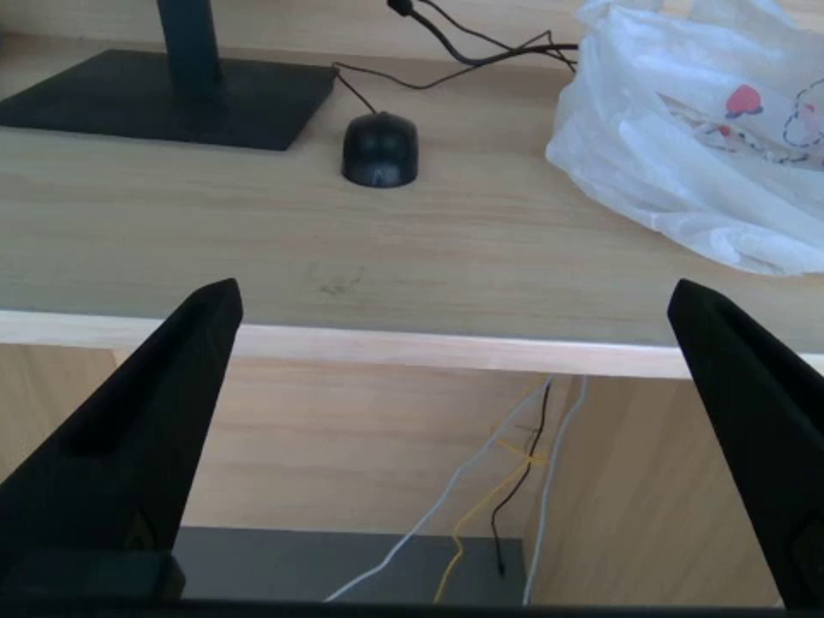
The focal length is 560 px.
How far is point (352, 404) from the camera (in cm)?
87.3
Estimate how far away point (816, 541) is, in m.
0.08
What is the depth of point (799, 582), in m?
0.09
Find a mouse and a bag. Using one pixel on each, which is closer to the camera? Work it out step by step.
Mouse: at (381, 134), depth ≈ 34.6 cm
Bag: at (725, 117), depth ≈ 45.6 cm
Depths: 34.6 < 45.6
Answer: mouse
